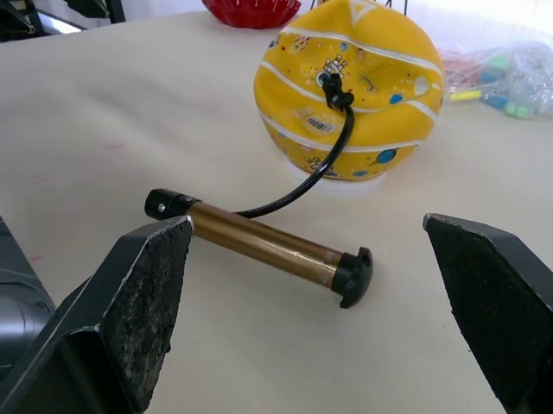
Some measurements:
How far should the jaws open to grab the black fitting seen at (354, 271)?
A: 5 centimetres B: 2 centimetres
B
What size is the black fitting seen at (354, 271) along its longest edge?
A: 5 centimetres B: 7 centimetres
A
distance camera the black fitting seen at (354, 271)
A: 12 centimetres B: 23 centimetres
B
